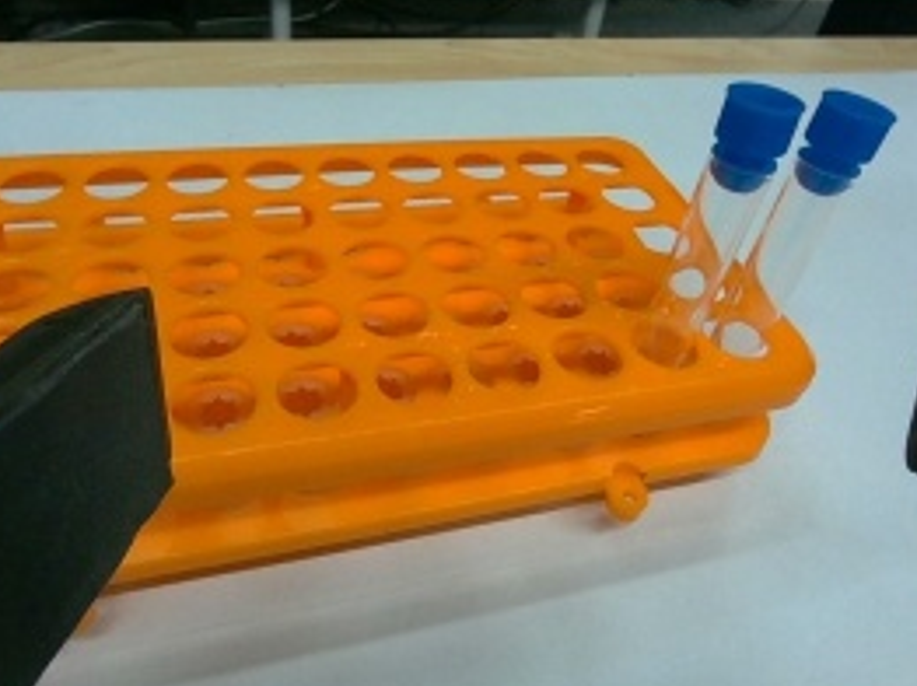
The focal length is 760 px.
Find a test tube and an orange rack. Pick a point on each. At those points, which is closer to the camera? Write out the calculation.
Test tube: at (761, 106), depth ~ 15.4 cm
Orange rack: at (400, 285), depth ~ 20.3 cm
Compare the depths: 15.4 < 20.3
Answer: test tube
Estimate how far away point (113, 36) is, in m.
1.73
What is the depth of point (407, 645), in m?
0.18
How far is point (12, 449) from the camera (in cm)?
6.1
